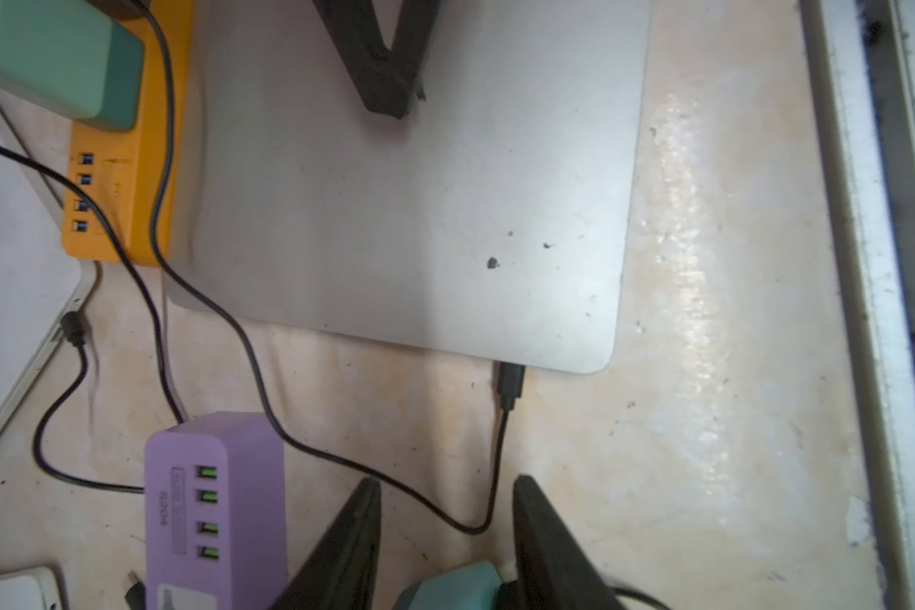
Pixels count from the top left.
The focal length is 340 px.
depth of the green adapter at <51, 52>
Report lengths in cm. 13.0
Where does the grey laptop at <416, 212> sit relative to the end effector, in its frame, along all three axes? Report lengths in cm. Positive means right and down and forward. (-1.0, -5.6, 7.5)
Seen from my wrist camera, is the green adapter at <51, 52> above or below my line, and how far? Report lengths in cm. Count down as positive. -10.8
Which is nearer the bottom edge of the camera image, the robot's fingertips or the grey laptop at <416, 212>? the robot's fingertips
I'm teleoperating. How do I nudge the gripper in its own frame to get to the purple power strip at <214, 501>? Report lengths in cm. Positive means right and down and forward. (-9.6, 4.7, 3.0)
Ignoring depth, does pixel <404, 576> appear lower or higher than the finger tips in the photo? lower
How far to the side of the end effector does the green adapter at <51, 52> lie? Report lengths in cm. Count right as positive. -14.9
